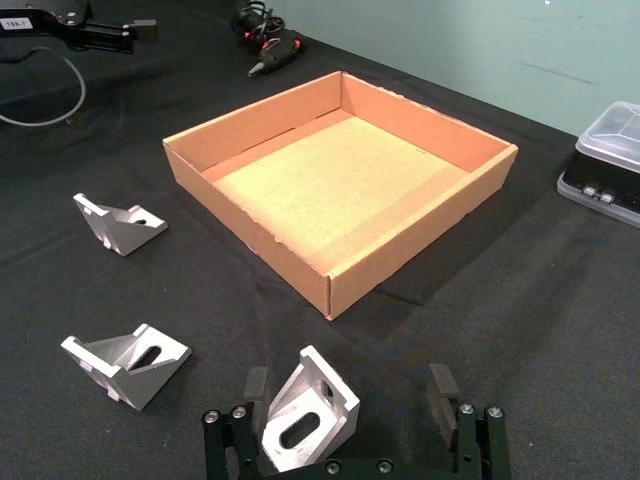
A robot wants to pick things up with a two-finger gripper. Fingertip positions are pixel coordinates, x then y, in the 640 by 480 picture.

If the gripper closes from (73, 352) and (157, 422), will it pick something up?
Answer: Yes

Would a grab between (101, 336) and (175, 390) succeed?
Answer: Yes

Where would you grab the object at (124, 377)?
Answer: [[101, 338], [178, 384]]

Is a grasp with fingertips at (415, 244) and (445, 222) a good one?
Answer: No

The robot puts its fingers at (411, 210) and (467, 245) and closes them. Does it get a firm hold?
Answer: Yes

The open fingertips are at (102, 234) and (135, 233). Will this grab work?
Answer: No

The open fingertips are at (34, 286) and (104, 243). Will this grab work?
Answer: No

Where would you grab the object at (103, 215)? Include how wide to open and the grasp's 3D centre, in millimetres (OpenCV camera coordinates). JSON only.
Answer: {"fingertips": [[71, 234], [166, 233]], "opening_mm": 69, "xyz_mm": [-143, -5, 280]}

